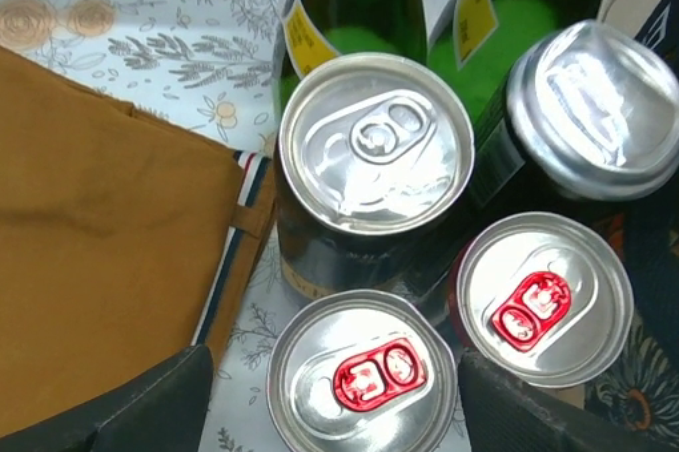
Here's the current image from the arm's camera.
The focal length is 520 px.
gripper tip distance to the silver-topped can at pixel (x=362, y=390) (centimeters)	1.8
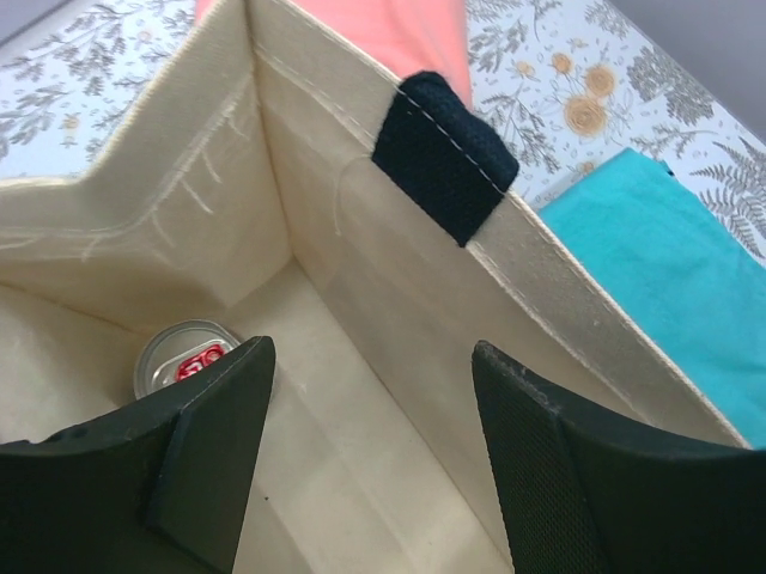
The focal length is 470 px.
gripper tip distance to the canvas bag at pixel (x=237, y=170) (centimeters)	9.5
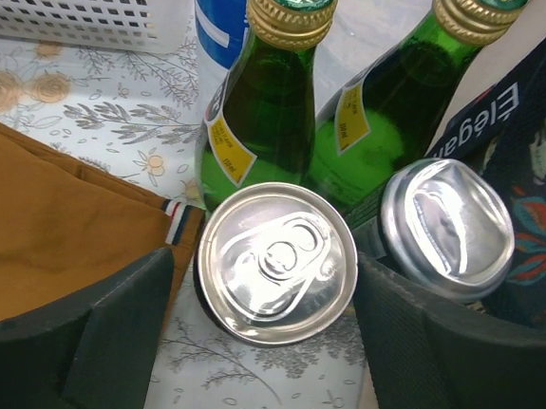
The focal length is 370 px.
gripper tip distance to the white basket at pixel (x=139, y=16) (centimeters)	20.0
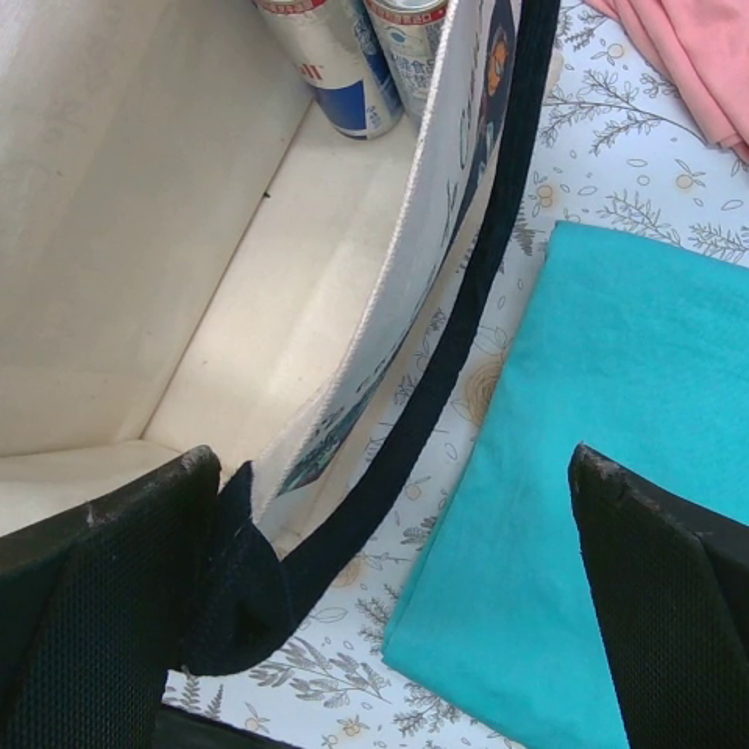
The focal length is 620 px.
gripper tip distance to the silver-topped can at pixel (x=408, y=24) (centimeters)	20.0
